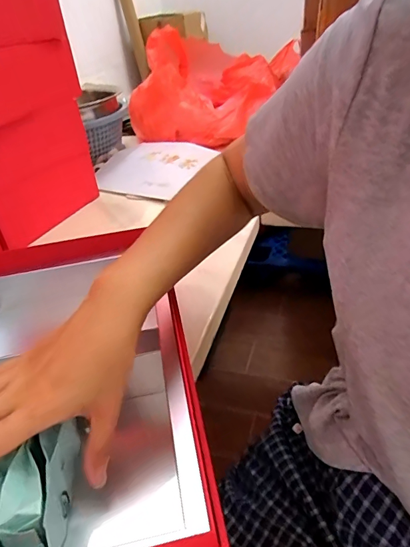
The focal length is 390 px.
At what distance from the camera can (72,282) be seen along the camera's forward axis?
0.484 meters

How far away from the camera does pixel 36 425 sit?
0.846ft

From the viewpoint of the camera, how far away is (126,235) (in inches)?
19.00

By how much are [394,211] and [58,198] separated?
0.597m

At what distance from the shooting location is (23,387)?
0.888 ft

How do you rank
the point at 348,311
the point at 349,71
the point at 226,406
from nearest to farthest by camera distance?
1. the point at 349,71
2. the point at 348,311
3. the point at 226,406

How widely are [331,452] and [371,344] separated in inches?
6.70

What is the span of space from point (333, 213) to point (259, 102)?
832 mm

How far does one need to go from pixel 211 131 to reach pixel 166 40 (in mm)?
254

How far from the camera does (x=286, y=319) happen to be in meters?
1.561

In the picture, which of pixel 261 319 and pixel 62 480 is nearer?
pixel 62 480

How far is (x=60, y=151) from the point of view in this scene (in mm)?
673

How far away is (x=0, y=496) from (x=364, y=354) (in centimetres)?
24.9

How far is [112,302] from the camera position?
11.82 inches

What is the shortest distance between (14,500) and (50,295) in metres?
0.287

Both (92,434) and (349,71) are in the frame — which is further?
(92,434)

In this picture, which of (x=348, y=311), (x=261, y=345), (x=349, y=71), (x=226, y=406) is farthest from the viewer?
(x=261, y=345)

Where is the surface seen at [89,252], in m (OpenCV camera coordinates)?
(-0.142, -0.026, 0.484)

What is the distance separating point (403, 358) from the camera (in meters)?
0.245

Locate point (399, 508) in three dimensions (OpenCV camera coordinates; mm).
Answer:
(157, 191, 319)

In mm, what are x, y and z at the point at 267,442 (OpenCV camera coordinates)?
(73, 199, 465)

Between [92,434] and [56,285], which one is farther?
[56,285]

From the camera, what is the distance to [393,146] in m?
0.211
